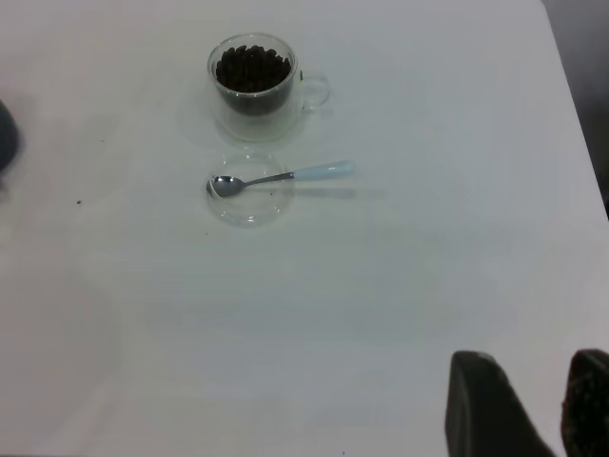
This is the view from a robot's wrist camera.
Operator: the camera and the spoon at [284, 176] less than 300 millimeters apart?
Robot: no
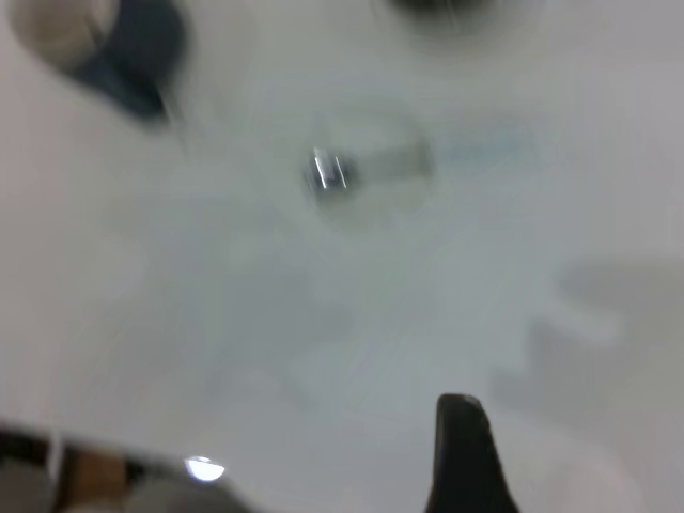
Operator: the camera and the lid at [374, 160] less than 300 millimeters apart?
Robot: no
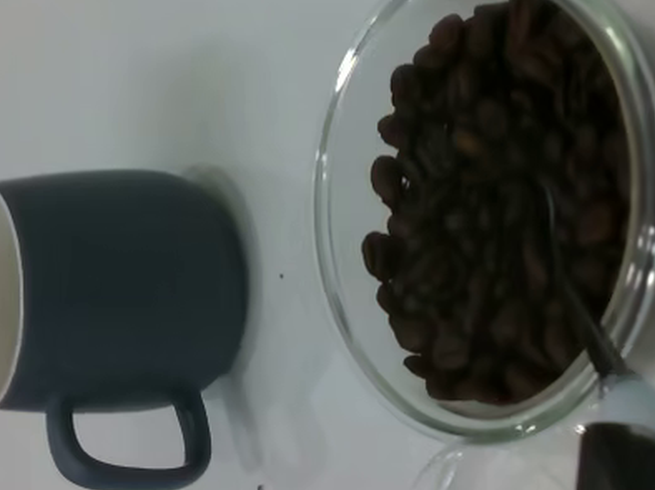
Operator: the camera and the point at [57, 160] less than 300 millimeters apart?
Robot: no
